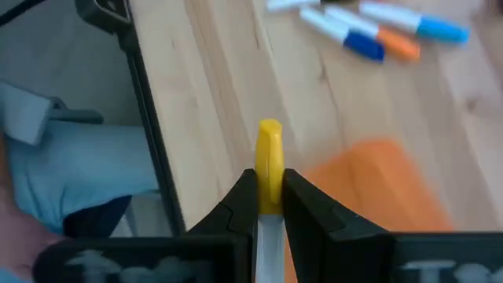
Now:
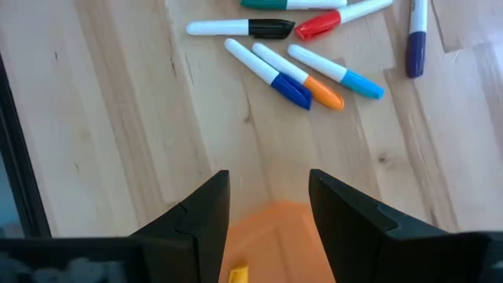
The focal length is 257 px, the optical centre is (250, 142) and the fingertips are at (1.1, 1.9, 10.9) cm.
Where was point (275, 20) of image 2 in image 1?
out of view
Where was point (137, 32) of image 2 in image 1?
[228, 17]
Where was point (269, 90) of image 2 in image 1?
[343, 49]
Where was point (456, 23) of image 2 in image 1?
out of view
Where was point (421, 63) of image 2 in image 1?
out of view
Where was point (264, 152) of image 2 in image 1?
[339, 105]
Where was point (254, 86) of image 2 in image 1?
[327, 48]
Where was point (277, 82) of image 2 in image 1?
[349, 40]
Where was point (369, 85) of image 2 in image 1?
[450, 28]
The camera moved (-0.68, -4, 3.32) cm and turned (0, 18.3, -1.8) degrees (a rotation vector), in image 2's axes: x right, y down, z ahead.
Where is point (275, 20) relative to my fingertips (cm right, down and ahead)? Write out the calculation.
In image 1: out of view, so can't triangulate
Depth ≈ 20.6 cm
Right of the camera = (x − centre x) × depth ÷ focal length = (275 − 250) × 20.6 ÷ 257 = 2.0 cm
Down from the camera = (y − centre y) × depth ÷ focal length = (20 − 142) × 20.6 ÷ 257 = -9.8 cm
Offset = (right, down, depth) − fingertips = (2.0, -9.8, 20.6) − (1.1, 1.9, 10.9) = (0.9, -11.7, 9.7) cm
Would closing now pinch that exact spot? no
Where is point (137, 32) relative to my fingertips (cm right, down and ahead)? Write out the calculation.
In image 1: (228, 17)
Lens distortion: small
With the camera's turn undone = (228, 17) rotated by (0, -18.3, 1.8) degrees = (144, 5)
Disparity in y = 5 − 32 = -27 px
Pixels from centre = 5 − 142 = -137 px
Depth = (focal length × move down − pixels from centre × move ahead) ÷ disparity = (257 × (-4) − (-137) × 3.32) ÷ (-27) = (-1028 − (-454.84)) ÷ (-27) = -573.16 ÷ (-27) = 21.2 cm
Right of the camera ≈ -9.5 cm
Down from the camera ≈ -9.2 cm
Offset = (right, down, depth) − fingertips = (-9.5, -9.2, 21.2) − (1.1, 1.9, 10.9) = (-10.6, -11.1, 10.3) cm
Would closing now pinch that exact spot? no
